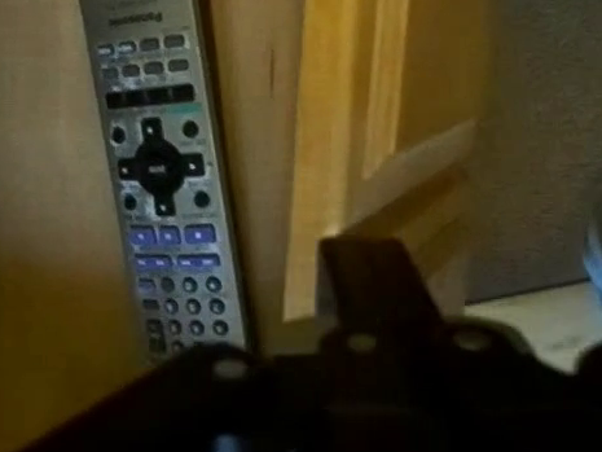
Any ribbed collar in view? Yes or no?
No.

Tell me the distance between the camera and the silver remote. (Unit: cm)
About 37.7 centimeters from the camera.

